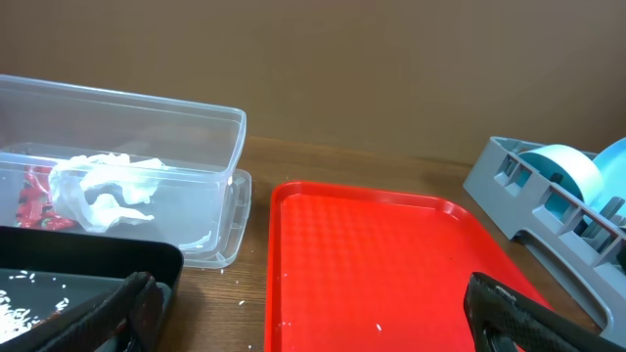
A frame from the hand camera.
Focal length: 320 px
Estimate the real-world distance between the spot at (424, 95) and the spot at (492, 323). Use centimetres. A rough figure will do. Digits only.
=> 58
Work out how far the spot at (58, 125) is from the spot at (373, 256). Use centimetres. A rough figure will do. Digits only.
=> 42
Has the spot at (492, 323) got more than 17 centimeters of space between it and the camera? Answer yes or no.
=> No.
